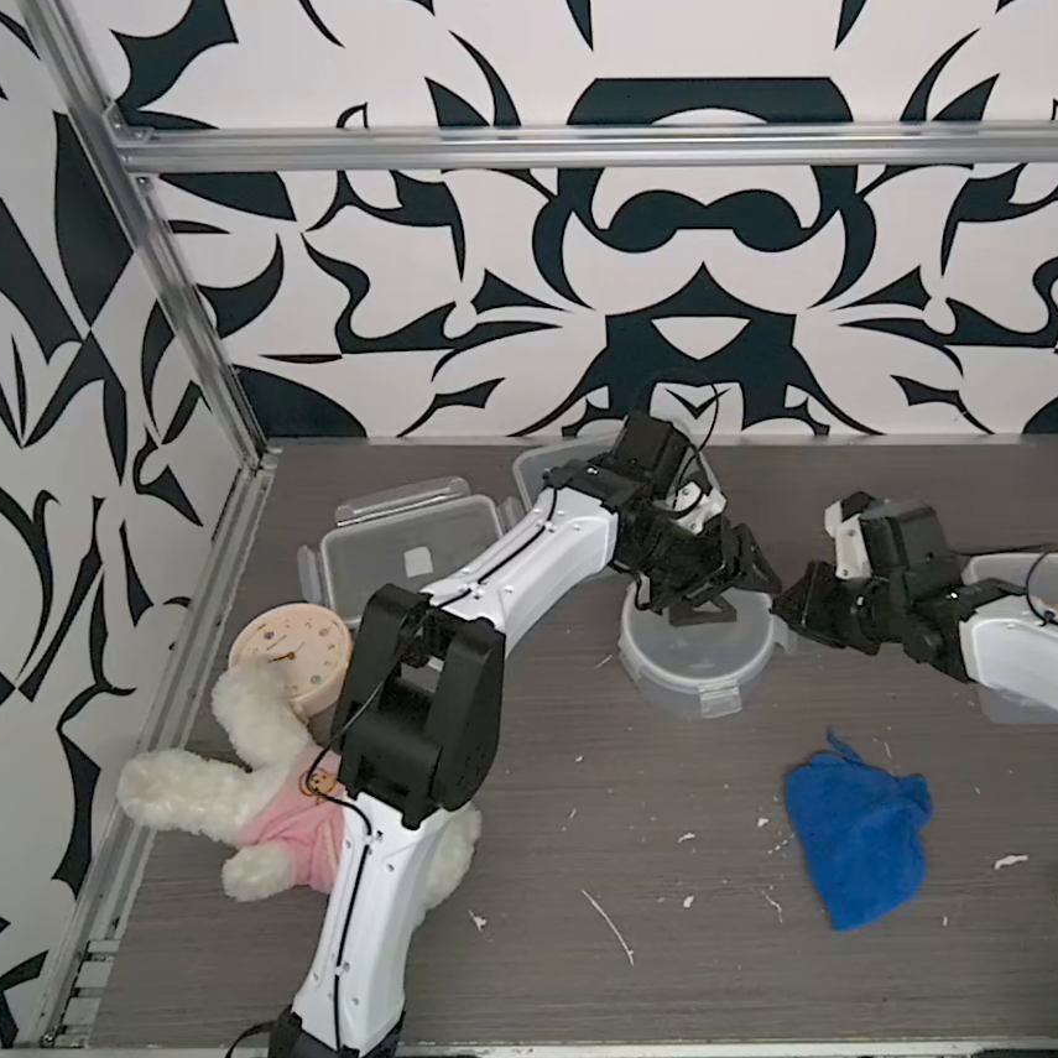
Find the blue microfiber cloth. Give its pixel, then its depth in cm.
(863, 823), 85.9 cm
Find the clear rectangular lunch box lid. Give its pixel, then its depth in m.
(365, 530), 1.130 m
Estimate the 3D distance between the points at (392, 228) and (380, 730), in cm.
64.9
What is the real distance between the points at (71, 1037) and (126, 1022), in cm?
5.0
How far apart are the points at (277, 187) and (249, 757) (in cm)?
58.9
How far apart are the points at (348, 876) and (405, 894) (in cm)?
3.9
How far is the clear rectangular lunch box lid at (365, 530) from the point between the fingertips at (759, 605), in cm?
49.8
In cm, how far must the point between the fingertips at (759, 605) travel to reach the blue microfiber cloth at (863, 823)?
22.7
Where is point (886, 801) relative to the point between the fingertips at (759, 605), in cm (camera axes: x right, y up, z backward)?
11.1, -17.7, 6.8
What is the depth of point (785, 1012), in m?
0.804
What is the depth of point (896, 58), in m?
0.898
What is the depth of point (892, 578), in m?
0.757
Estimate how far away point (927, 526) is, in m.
0.757
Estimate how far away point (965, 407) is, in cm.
124.2
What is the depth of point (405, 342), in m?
1.147
